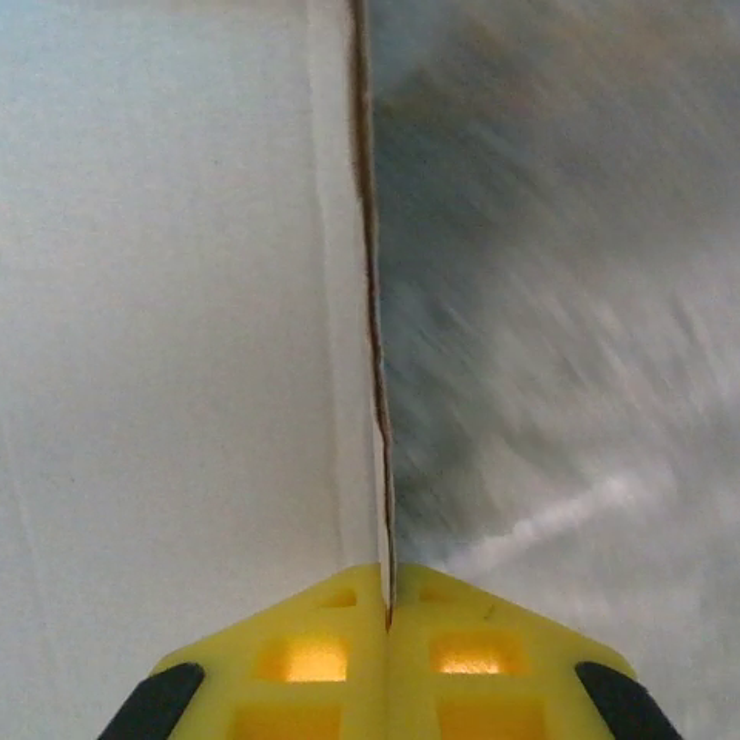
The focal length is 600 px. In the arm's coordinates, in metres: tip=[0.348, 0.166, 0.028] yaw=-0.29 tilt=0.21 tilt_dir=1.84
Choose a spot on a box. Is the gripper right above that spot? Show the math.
Box: at (136, 447)
Going straight down, the gripper lands at: (397, 549)
Error right in the image ≈ -0.045 m
Error up in the image ≈ 0.019 m
Image right, in the arm's axes = (cos(yaw), sin(yaw)) = (cos(-0.29), sin(-0.29)) = (0.958, -0.286)
Image up, in the arm's axes = (-sin(yaw), cos(yaw)) = (0.286, 0.958)
Move = error right × image right + error up × image up = -0.045 × (0.958, -0.286) + 0.019 × (0.286, 0.958) = (-0.038, 0.031) m
Goal = tip + move = (0.348, 0.166) + (-0.038, 0.031) = (0.310, 0.197) m
Distance to move = √((-0.038)² + 0.031²) = 0.049 m
Lined up (within 0.02 m)? 0.049 ≥ 0.02, so no
